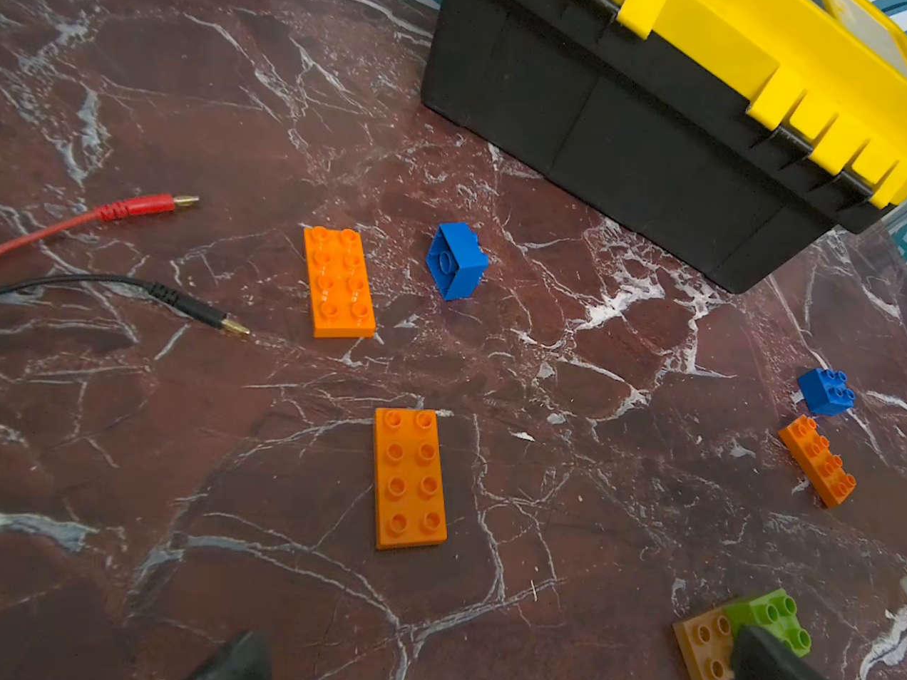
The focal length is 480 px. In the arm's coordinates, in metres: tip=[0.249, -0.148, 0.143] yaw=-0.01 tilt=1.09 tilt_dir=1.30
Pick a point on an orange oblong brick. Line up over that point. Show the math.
Orange oblong brick: pixel (411, 523)
Going straight down, the gripper lands at: (354, 673)
Error right in the picture ~ 0.015 m
Error up in the picture ~ 0.057 m
Picture right, in the arm's axes = (cos(yaw), sin(yaw)) = (cos(-0.01), sin(-0.01)) = (1.000, -0.010)
Picture up, in the arm's axes = (-sin(yaw), cos(yaw)) = (0.010, 1.000)
Move = error right * picture right + error up * picture up = 0.015 * (1.000, -0.010) + 0.057 * (0.010, 1.000) = (0.016, 0.057) m
New position = tip + move = (0.249, -0.148) + (0.016, 0.057) = (0.265, -0.091) m
Length of the move = sqrt(0.016**2 + 0.057**2) = 0.059 m
Lined up to begin with (within 0.02 m)? 0.059 >= 0.02, so no
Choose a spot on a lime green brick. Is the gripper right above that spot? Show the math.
Lime green brick: pixel (768, 612)
Going straight down, the gripper lands at: (354, 673)
Error right in the picture ~ 0.214 m
Error up in the picture ~ 0.029 m
Picture right, in the arm's axes = (cos(yaw), sin(yaw)) = (cos(-0.01), sin(-0.01)) = (1.000, -0.010)
Picture up, in the arm's axes = (-sin(yaw), cos(yaw)) = (0.010, 1.000)
Move = error right * picture right + error up * picture up = 0.214 * (1.000, -0.010) + 0.029 * (0.010, 1.000) = (0.214, 0.027) m
New position = tip + move = (0.249, -0.148) + (0.214, 0.027) = (0.463, -0.121) m
Length of the move = sqrt(0.214**2 + 0.027**2) = 0.216 m
Lined up (within 0.02 m)? 0.216 >= 0.02, so no
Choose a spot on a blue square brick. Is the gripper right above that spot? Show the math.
Blue square brick: pixel (459, 261)
Going straight down, the gripper lands at: (354, 673)
Error right in the picture ~ 0.023 m
Error up in the picture ~ 0.196 m
Picture right, in the arm's axes = (cos(yaw), sin(yaw)) = (cos(-0.01), sin(-0.01)) = (1.000, -0.010)
Picture up, in the arm's axes = (-sin(yaw), cos(yaw)) = (0.010, 1.000)
Move = error right * picture right + error up * picture up = 0.023 * (1.000, -0.010) + 0.196 * (0.010, 1.000) = (0.025, 0.196) m
New position = tip + move = (0.249, -0.148) + (0.025, 0.196) = (0.274, 0.048) m
Length of the move = sqrt(0.025**2 + 0.196**2) = 0.198 m
Lined up (within 0.02 m)? 0.198 >= 0.02, so no
